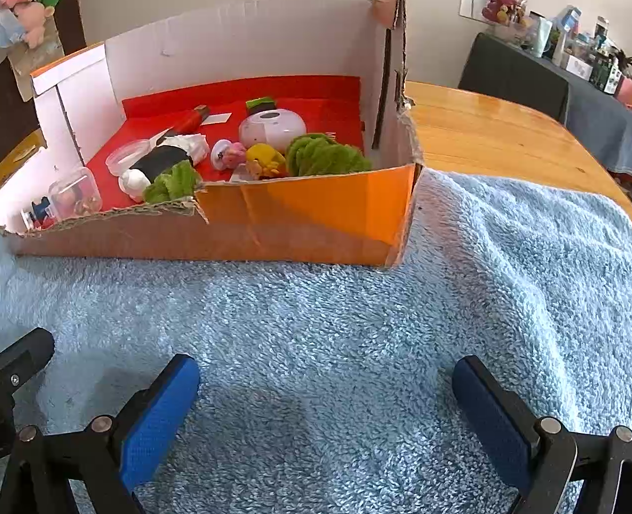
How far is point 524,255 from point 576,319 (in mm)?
38

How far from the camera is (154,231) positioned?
113mm

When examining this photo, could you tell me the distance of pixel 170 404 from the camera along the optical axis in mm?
71

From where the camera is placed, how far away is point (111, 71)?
192mm

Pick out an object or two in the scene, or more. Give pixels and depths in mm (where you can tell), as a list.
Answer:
- cluttered side table (627, 117)
- towel (476, 302): 104 mm

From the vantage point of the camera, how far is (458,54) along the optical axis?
3.126 feet

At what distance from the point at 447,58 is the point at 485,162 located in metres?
1.138

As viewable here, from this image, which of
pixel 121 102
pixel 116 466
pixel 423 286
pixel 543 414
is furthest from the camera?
pixel 121 102

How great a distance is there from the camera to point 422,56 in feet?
3.283

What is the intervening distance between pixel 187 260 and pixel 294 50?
0.215m

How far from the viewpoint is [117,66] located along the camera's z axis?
192mm

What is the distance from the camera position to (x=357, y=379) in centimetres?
9.0

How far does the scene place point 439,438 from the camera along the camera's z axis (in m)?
0.074

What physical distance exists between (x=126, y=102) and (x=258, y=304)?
0.857 ft

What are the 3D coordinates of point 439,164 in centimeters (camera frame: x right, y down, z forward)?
(8.7, -6.6, 20.1)

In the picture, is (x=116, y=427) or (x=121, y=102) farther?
(x=121, y=102)

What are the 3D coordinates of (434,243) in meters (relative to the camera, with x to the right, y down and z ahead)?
(0.051, -0.006, 0.125)

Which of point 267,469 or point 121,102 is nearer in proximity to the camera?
point 267,469
